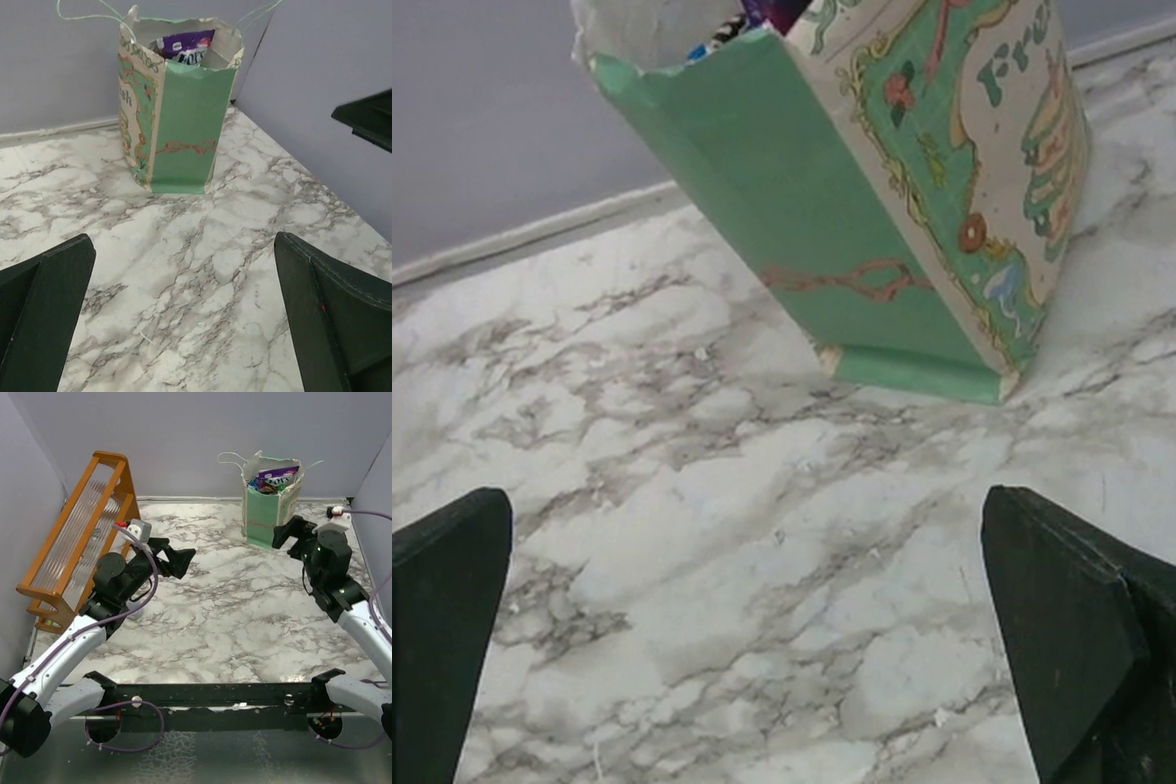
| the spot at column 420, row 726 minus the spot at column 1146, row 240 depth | -35.2 centimetres. |
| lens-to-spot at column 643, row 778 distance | 42.1 centimetres. |
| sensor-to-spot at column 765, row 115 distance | 29.7 centimetres. |
